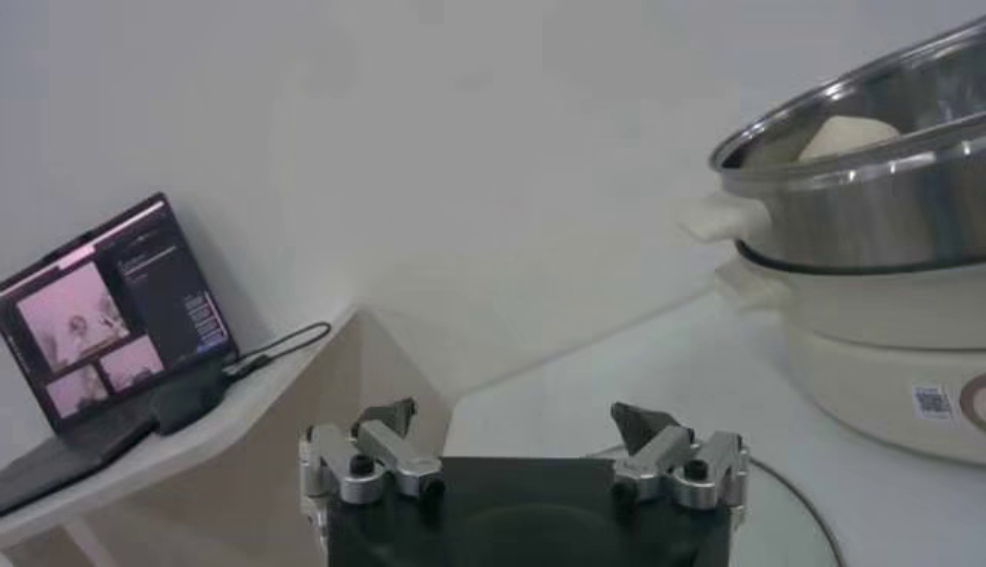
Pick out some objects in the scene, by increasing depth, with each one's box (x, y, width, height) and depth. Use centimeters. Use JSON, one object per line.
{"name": "stainless steel steamer pot", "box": [706, 18, 280, 256], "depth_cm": 26.0}
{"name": "white electric cooker", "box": [682, 18, 304, 446], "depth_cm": 28.5}
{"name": "black power adapter", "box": [149, 322, 182, 114], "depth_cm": 50.6}
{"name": "black laptop", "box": [0, 194, 236, 321], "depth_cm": 74.1}

